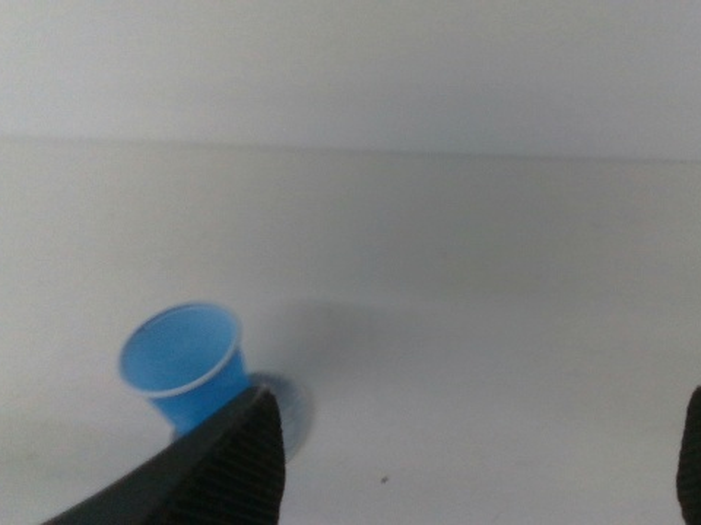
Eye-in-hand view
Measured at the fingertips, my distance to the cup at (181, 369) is 33 centimetres.
